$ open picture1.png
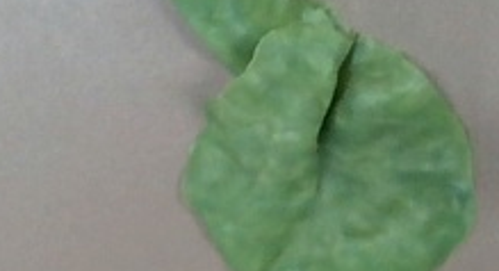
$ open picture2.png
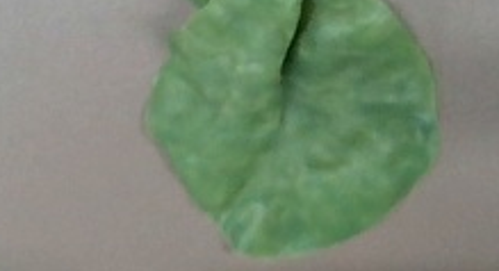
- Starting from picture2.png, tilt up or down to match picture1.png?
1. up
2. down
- 1.
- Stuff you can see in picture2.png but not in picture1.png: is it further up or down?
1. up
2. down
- 2.
